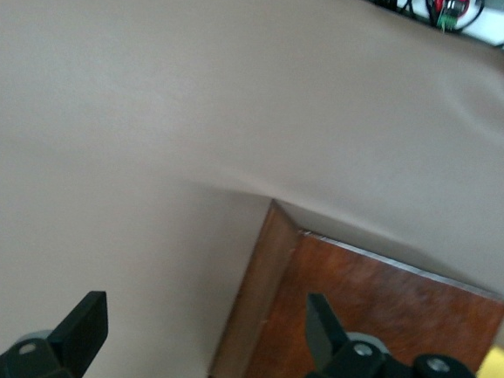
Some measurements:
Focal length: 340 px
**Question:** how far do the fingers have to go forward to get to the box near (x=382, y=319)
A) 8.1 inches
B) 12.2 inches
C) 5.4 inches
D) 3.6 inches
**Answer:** A

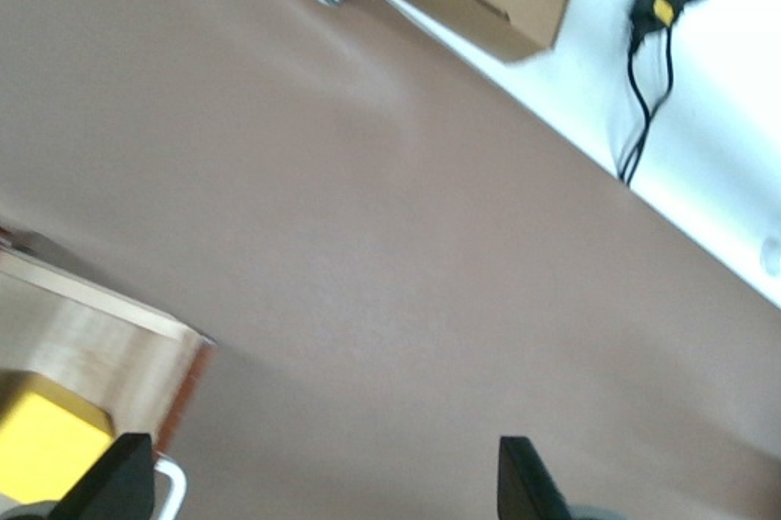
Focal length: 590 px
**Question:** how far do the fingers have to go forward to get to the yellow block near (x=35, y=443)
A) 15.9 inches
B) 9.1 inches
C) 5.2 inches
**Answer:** C

